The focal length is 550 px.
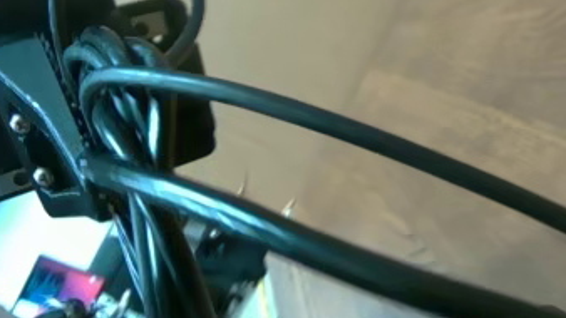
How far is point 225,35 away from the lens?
101.0 cm

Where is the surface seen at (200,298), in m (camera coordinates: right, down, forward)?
(-0.015, 0.025, 0.102)

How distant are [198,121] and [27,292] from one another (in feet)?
9.918

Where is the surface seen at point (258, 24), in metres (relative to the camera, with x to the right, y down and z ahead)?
(-0.044, -0.252, 1.011)

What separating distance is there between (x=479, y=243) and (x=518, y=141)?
0.104 m

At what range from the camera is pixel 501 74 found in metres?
0.584

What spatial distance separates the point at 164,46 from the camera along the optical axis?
22.6 cm

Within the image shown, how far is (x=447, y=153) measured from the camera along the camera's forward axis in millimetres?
613

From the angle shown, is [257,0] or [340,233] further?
[257,0]

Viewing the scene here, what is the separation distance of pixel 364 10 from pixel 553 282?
2.422ft

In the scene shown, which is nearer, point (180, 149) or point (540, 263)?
point (180, 149)

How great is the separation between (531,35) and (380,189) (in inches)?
11.10

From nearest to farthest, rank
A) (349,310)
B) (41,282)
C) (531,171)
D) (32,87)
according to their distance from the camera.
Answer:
(32,87)
(531,171)
(349,310)
(41,282)

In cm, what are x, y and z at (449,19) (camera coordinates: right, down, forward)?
(24.7, -20.7, 78.0)

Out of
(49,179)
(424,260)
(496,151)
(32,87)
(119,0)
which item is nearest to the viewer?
(32,87)

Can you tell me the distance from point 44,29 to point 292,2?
0.849 meters

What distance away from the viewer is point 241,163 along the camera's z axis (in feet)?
3.495

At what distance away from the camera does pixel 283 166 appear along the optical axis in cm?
107.3

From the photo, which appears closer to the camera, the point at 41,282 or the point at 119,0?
the point at 119,0

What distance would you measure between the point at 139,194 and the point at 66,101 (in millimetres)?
83

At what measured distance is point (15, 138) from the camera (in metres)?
0.193

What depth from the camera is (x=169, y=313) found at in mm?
100

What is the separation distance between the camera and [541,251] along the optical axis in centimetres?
41.4
